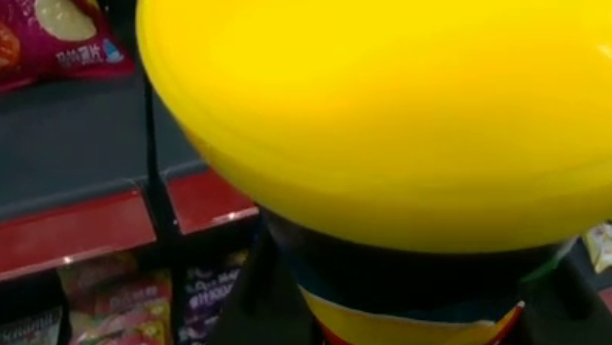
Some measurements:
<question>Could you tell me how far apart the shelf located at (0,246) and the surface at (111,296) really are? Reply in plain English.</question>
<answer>They're about 447 mm apart.</answer>
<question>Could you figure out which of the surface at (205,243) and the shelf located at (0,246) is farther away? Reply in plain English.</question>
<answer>The surface at (205,243).</answer>
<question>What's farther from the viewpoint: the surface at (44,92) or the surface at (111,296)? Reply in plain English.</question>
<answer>The farther one is the surface at (111,296).</answer>
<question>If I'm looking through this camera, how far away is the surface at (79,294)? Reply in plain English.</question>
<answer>Maybe 775 mm.</answer>
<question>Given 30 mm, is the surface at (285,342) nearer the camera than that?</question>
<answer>no</answer>
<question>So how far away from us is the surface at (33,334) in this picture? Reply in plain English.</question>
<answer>756 mm, roughly.</answer>
